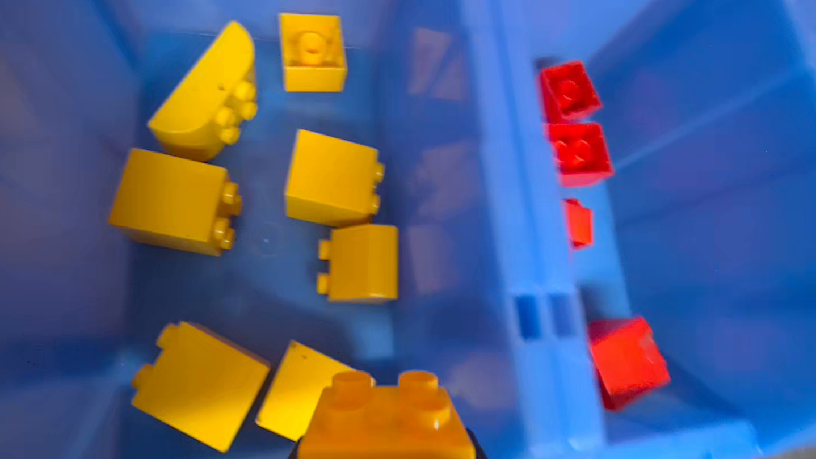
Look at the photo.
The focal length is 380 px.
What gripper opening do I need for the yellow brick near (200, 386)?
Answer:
4.0cm
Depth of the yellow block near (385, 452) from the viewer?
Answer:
7.3cm
